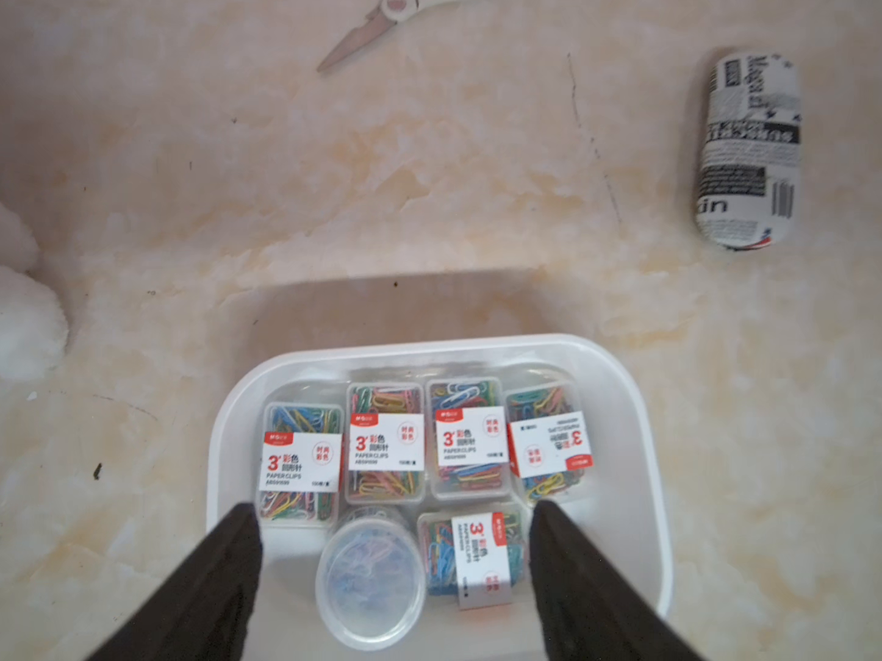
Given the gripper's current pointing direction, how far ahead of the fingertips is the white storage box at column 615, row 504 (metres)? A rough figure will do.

0.11 metres

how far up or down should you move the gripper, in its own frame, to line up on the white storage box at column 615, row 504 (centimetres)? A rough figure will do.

14 centimetres down

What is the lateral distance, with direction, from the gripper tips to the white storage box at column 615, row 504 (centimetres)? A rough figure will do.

14 centimetres right

